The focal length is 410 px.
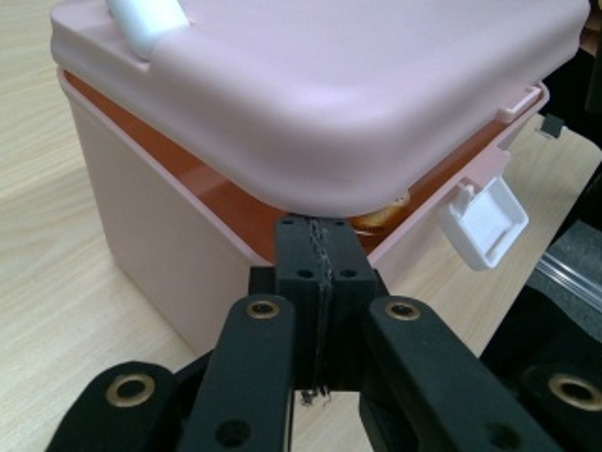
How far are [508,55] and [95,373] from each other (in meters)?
0.236

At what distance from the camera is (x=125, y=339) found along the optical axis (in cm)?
22.0

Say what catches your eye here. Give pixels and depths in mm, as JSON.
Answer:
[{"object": "lid", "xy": [328, 83], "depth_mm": 96}]

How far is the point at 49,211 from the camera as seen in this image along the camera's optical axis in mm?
266

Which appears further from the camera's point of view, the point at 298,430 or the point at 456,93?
the point at 298,430

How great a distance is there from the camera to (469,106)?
134 millimetres

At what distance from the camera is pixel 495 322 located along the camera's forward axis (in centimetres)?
28.4

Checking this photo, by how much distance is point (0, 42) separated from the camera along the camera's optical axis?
15.24 inches

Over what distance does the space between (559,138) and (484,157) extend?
1.203ft

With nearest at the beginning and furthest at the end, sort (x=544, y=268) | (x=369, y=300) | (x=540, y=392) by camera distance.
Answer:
(x=540, y=392) → (x=369, y=300) → (x=544, y=268)

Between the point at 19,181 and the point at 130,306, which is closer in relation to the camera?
the point at 130,306

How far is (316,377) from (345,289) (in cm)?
2.0

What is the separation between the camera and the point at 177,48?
0.110 m

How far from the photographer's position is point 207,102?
4.09 inches

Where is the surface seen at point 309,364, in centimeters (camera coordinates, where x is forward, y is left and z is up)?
(8.3, -0.2, -2.8)

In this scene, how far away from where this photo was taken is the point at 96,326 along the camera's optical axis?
22.1 cm

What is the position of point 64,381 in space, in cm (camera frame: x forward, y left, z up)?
(20.0, 12.1, -8.0)

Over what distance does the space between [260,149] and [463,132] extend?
7.9cm
